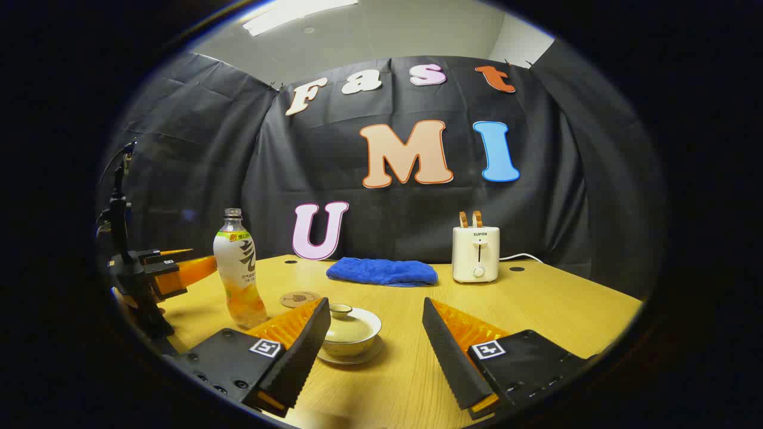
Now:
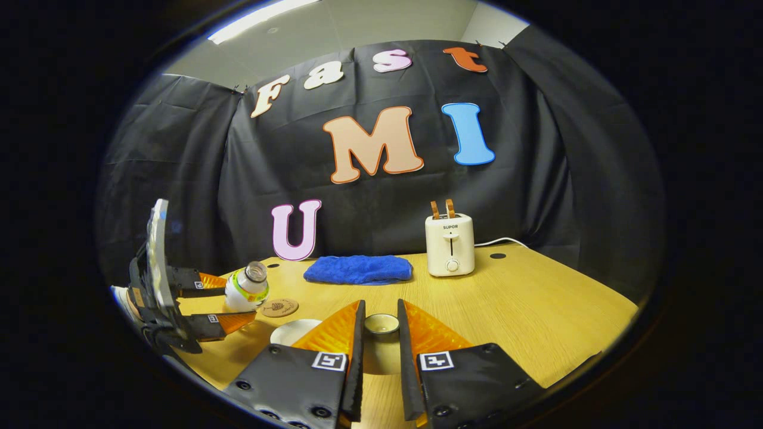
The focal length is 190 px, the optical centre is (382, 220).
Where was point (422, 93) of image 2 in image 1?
[455, 109]
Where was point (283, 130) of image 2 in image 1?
[317, 131]
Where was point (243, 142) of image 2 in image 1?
[275, 138]
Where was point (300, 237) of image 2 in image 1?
[322, 237]
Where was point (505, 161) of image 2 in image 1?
[529, 180]
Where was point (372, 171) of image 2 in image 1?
[403, 179]
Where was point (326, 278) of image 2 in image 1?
[350, 276]
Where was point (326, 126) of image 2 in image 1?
[363, 131]
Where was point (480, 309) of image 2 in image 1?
[506, 310]
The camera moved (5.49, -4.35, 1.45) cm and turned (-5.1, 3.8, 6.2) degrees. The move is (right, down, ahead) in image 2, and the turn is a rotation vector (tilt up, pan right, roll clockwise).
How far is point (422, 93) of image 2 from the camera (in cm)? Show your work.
Same point in image 1: (455, 109)
Lens distortion: too large to triangulate
Depth ≈ 64.9 cm
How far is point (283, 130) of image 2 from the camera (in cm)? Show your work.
Same point in image 1: (317, 131)
Lens distortion: too large to triangulate
Depth ≈ 82.5 cm
